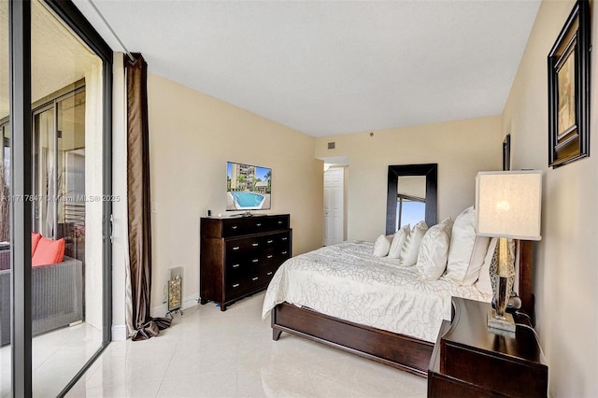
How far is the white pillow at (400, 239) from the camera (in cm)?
296.7
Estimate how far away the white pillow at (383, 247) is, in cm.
307.4
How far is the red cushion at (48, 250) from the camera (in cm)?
193.0
